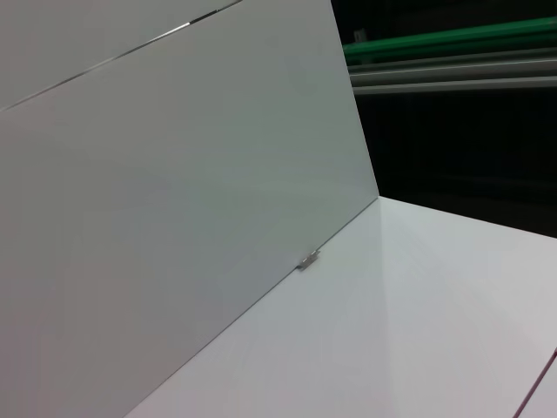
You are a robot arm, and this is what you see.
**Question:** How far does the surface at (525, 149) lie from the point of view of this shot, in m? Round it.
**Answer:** 2.37 metres

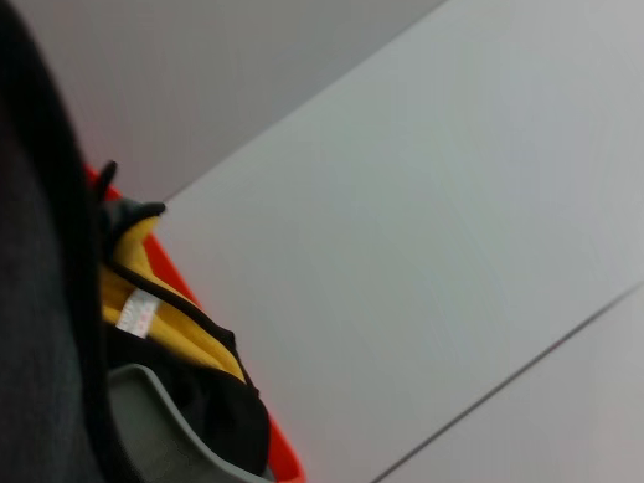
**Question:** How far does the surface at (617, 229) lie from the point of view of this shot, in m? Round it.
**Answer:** 0.65 metres

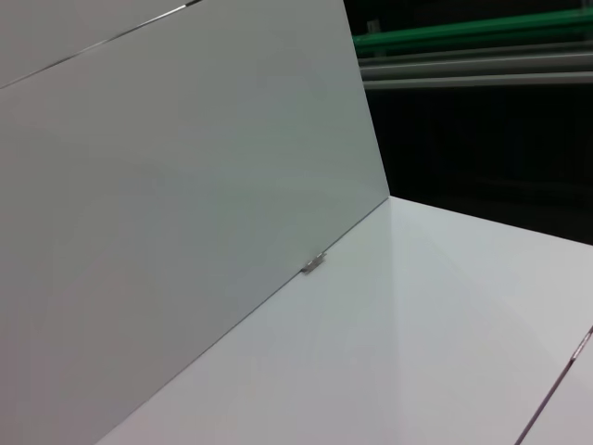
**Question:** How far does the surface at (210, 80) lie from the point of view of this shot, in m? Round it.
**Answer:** 0.67 metres

